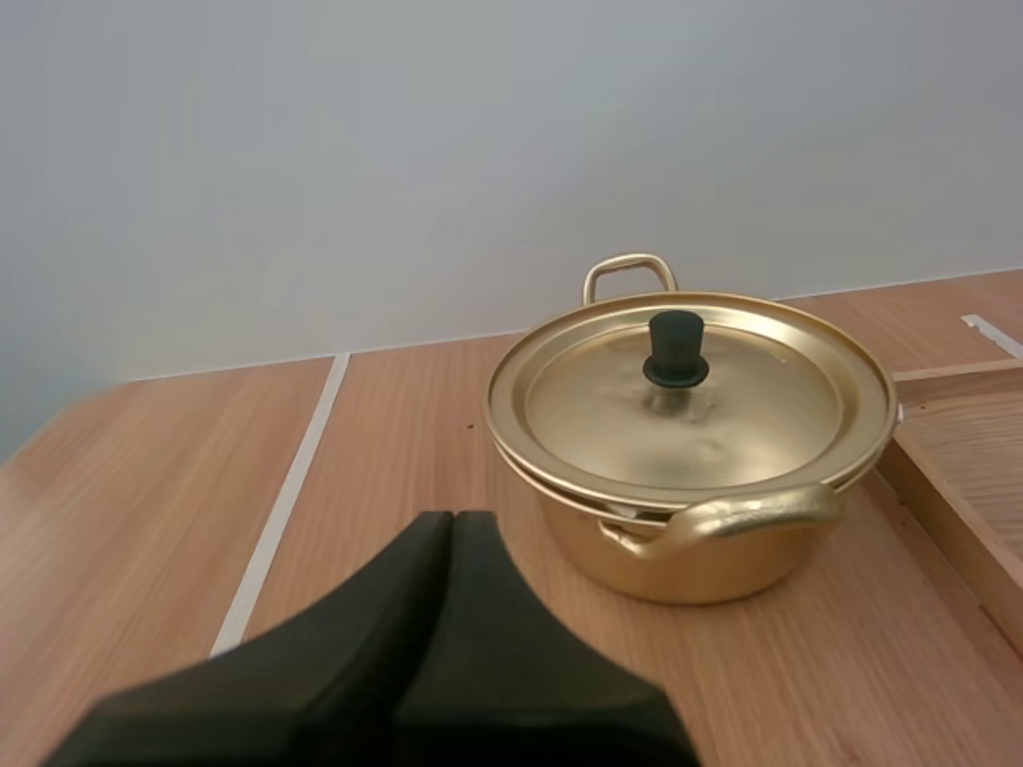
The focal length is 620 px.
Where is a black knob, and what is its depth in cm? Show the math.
Position in the image: (678, 347)
Endpoints: (676, 310), (676, 389)
Size in the image = 389 − 310 = 79 px
Real size ≈ 3.3 cm
Depth = focal length × real size / size in the image = 620 × 3.3 / 79 = 25.9 cm
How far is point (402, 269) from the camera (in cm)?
45.9
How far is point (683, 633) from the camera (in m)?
0.25
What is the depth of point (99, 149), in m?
0.41
